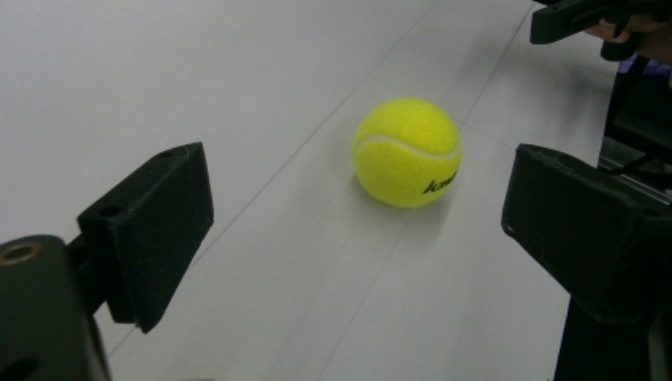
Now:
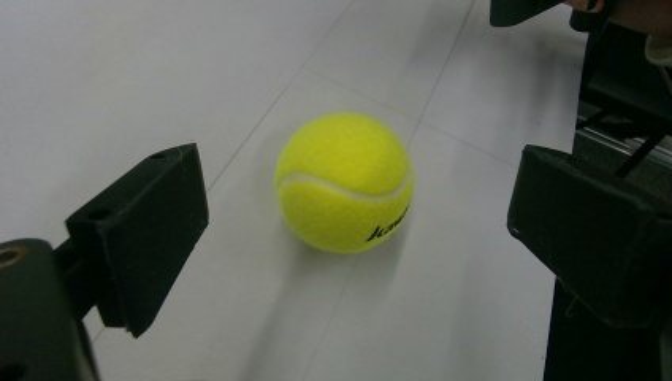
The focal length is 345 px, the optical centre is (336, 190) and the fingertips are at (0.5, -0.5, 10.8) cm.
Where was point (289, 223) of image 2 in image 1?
[362, 175]
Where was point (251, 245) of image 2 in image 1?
[325, 198]
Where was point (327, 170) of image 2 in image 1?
[399, 131]
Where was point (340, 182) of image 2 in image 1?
[409, 140]
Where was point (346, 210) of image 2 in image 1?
[411, 162]
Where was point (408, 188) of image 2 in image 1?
[457, 156]
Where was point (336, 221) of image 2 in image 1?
[403, 171]
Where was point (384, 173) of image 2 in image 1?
[442, 138]
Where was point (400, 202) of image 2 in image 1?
[451, 164]
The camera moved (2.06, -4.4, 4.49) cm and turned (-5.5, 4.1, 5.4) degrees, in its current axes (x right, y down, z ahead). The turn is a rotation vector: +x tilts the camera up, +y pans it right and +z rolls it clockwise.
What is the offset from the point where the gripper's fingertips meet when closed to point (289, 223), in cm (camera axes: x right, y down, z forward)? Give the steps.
In image 1: (362, 175)
Lens distortion: small
Without the rotation = (362, 175) rotated by (5.5, -4.1, -5.4) degrees = (334, 140)
Shift in y = 140 - 223 = -83 px
Pixels from centre = 140 - 190 = -50 px
Depth = (focal length * move down - pixels from centre * move ahead) / shift = (345 * (-4.4) - (-50) * 4.49) / (-83) = (-1518 - (-224.5)) / (-83) = -1293.5 / (-83) = 15.6 cm
Right of the camera = (x - centre x) * depth / focal length = (289 - 336) * 15.6 / 345 = -2.1 cm
Down from the camera = (y - centre y) * depth / focal length = (223 - 190) * 15.6 / 345 = 1.5 cm
From the fingertips = (right, down, depth) - fingertips = (-2.1, 1.5, 15.6) - (0.5, -0.5, 10.8) = (-2.6, 2.0, 4.8) cm
Between the fingers? no
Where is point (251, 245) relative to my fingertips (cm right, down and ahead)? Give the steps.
In image 1: (325, 198)
Lens distortion: small
Without the rotation = (325, 198) rotated by (5.5, -4.1, -5.4) degrees = (299, 167)
Shift in y = 167 - 245 = -78 px
Pixels from centre = 167 - 190 = -23 px
Depth = (focal length * move down - pixels from centre * move ahead) / shift = (345 * (-4.4) - (-23) * 4.49) / (-78) = (-1518 - (-103.27)) / (-78) = -1414.73 / (-78) = 18.1 cm
Right of the camera = (x - centre x) * depth / focal length = (251 - 336) * 18.1 / 345 = -4.5 cm
Down from the camera = (y - centre y) * depth / focal length = (245 - 190) * 18.1 / 345 = 2.9 cm
From the fingertips = (right, down, depth) - fingertips = (-4.5, 2.9, 18.1) - (0.5, -0.5, 10.8) = (-5.0, 3.4, 7.3) cm
Between the fingers? no
